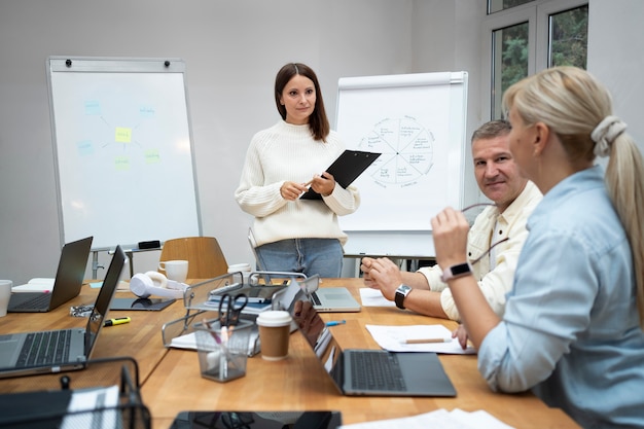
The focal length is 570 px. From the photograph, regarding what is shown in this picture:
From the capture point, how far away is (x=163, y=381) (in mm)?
1166

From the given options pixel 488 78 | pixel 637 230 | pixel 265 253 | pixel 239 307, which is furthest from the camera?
pixel 488 78

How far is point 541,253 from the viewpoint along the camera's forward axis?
102 cm

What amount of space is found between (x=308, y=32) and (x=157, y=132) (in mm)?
1470

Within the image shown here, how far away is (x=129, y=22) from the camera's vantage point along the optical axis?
4.05 meters

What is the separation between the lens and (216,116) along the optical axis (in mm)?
4184

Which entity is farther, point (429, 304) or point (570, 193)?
point (429, 304)

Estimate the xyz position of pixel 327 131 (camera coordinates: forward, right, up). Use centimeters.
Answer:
(271, 3, 40)

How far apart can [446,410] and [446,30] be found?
349cm

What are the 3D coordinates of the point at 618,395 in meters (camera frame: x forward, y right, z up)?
(1.06, 0.56, -0.34)

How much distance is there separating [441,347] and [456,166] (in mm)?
1975

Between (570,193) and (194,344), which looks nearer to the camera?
(570,193)

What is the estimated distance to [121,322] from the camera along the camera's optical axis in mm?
1664

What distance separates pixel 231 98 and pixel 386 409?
11.4 feet

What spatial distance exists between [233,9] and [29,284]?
8.50 ft

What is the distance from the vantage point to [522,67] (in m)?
3.82

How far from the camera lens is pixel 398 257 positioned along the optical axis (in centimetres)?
315

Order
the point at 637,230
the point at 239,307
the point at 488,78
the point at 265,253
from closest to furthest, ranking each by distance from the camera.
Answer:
the point at 637,230 → the point at 239,307 → the point at 265,253 → the point at 488,78

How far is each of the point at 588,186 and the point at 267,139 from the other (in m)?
1.79

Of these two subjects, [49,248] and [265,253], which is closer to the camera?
[265,253]

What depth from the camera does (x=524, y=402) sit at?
1045mm

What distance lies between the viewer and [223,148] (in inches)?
166

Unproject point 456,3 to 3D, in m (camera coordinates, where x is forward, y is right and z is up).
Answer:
(3.93, 0.93, 1.46)
